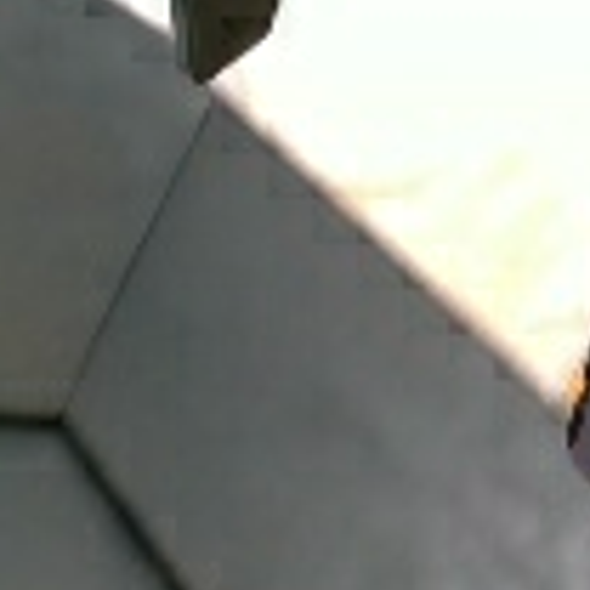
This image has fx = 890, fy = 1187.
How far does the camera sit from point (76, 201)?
20.7 in.

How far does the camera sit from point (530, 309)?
23.0 in.

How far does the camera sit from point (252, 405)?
19.4 in.

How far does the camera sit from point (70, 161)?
20.7 in.

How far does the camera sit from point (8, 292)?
18.9 in.

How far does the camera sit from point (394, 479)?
18.1 in.

